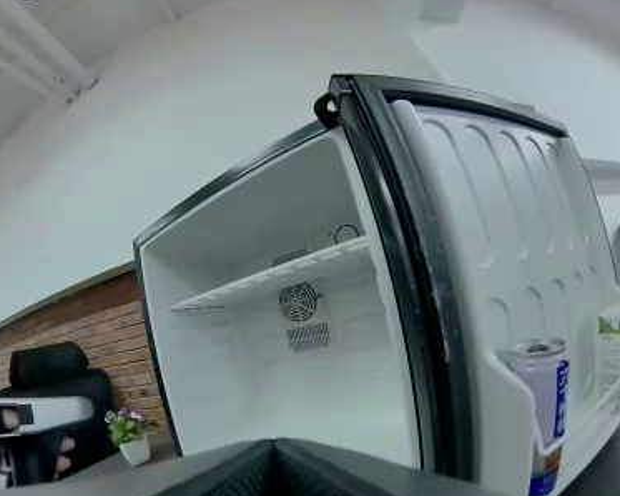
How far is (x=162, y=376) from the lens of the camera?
331mm

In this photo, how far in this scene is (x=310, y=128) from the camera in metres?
0.278

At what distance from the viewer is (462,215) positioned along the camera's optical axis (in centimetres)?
21.3

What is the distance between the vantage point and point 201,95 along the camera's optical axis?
1.088 metres

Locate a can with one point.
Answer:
(546, 411)

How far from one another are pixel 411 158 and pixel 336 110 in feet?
0.298

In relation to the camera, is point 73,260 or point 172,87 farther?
point 172,87

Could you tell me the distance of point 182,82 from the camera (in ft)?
3.722

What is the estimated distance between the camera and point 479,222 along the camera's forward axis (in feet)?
0.711

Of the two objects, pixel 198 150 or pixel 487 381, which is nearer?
pixel 487 381

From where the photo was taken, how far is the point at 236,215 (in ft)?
1.207

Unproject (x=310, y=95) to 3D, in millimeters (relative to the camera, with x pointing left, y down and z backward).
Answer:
(-11, -642, -1029)

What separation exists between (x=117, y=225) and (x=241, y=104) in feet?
2.467

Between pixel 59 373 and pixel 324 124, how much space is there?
133.8 centimetres

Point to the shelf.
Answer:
[271,278]

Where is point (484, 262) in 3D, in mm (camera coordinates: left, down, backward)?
(-155, 6, -205)

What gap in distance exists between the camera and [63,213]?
3.216ft

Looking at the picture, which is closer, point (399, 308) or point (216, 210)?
point (399, 308)

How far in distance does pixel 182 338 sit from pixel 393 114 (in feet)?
1.458
